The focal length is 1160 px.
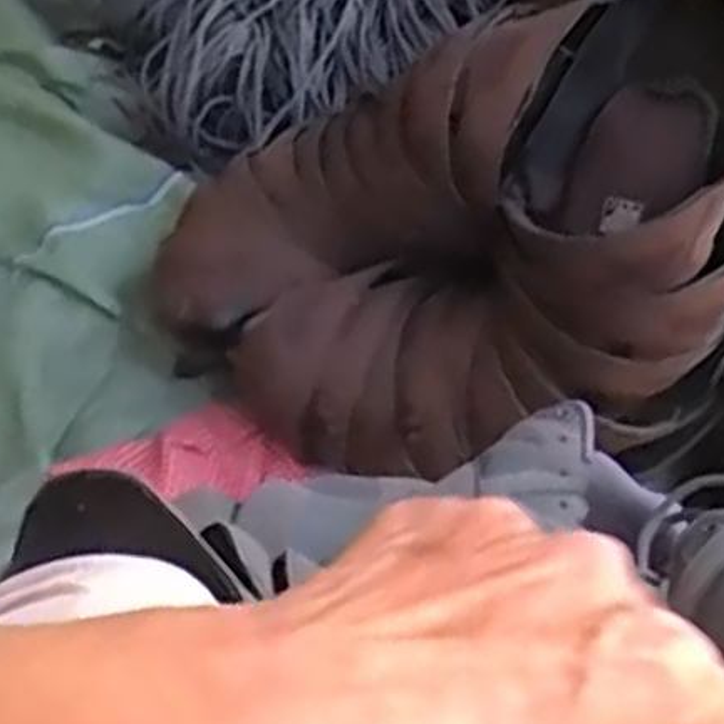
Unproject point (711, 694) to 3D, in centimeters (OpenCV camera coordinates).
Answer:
(6.7, 6.3, 22.2)

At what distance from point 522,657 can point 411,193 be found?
0.64 metres

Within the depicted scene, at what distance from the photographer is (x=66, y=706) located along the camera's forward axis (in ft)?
0.64

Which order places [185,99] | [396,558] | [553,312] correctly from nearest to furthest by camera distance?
[396,558]
[553,312]
[185,99]

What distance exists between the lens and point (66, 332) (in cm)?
94.2

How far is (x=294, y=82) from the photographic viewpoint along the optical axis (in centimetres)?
102.3

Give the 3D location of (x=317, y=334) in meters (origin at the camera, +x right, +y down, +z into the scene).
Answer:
(-0.032, -0.020, 0.822)

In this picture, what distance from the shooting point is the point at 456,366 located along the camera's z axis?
0.81m

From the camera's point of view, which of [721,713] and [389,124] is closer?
[721,713]

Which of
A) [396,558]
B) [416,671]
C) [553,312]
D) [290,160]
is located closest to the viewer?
[416,671]

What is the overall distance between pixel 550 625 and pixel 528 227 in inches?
22.62

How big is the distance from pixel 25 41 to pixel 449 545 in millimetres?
1038

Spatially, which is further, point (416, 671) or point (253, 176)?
point (253, 176)

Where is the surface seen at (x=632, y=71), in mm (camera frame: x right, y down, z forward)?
(183, -197, 788)

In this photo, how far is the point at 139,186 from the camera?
3.419ft

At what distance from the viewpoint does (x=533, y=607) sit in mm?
220

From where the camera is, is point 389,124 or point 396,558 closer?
point 396,558

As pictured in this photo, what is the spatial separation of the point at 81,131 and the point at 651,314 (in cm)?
58.4

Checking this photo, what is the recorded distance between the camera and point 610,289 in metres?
0.74

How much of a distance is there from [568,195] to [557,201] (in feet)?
0.04

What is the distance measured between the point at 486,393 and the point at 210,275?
231mm

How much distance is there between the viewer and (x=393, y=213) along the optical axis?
0.83 m

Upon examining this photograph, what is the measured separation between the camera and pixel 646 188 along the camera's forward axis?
2.487ft
